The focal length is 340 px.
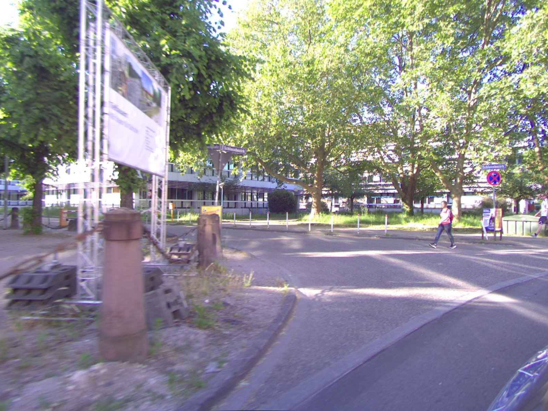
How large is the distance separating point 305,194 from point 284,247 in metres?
48.6

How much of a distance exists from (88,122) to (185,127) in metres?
5.67

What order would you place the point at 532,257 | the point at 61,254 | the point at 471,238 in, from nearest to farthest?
the point at 61,254, the point at 532,257, the point at 471,238

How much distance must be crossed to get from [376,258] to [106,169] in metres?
7.32

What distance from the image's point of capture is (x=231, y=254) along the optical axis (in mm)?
9564

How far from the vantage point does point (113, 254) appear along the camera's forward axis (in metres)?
5.85

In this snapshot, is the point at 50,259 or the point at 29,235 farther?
the point at 29,235

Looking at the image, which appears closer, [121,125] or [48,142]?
[121,125]

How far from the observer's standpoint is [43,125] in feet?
23.9

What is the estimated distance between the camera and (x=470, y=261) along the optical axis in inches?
349

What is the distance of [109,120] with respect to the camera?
3.96 meters

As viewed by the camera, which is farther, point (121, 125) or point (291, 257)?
point (291, 257)

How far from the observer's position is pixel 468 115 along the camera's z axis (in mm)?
20061

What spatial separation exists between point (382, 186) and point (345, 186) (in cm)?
2856

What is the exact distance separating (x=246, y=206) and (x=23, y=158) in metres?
33.5

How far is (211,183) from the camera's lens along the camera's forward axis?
35681 mm

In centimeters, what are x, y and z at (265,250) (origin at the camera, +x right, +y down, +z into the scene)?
(-25, 135, 1051)

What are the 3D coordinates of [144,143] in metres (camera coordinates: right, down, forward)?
(-2.01, -0.92, 5.16)

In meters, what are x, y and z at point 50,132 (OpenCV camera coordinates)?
(-4.83, -1.53, 7.10)

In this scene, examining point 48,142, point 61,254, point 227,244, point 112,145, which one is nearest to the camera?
point 112,145

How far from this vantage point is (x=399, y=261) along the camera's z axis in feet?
28.8

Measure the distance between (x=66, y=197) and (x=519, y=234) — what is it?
43.8 m

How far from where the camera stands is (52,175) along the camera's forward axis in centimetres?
1346
